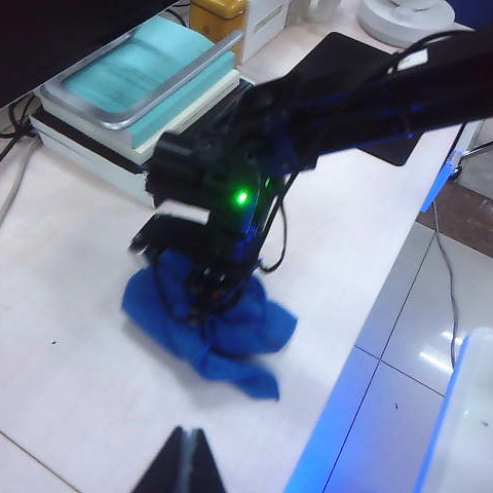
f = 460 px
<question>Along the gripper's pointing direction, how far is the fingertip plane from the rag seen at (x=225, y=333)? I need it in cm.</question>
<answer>33.4 cm along the approach axis.</answer>
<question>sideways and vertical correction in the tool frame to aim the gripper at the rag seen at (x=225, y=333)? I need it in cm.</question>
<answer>It's 0.3 cm left and 24.8 cm down.</answer>
